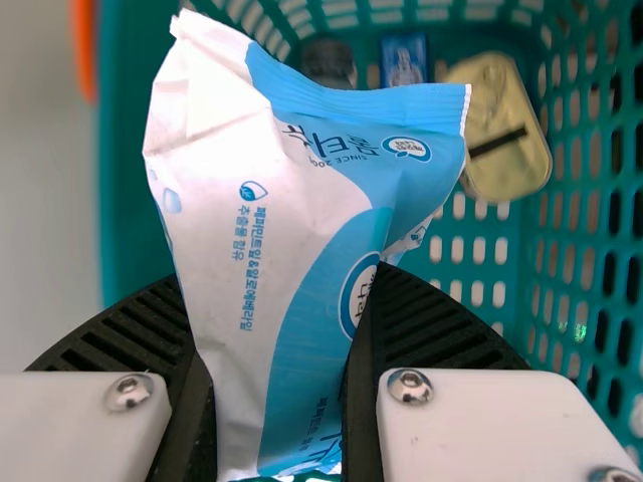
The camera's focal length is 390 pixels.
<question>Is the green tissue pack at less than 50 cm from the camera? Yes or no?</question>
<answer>No green tissue pack visible</answer>
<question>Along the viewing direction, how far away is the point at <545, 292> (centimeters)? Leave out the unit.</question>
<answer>28.2</answer>
